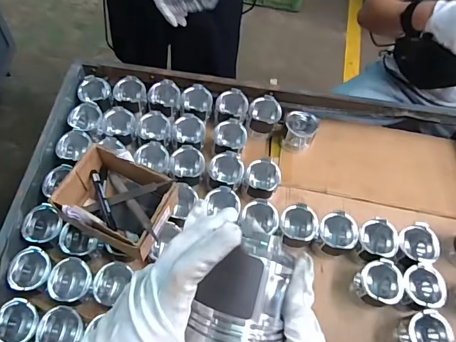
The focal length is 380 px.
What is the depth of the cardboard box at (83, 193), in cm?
77.1
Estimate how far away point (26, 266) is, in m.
0.735
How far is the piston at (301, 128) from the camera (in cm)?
100.1
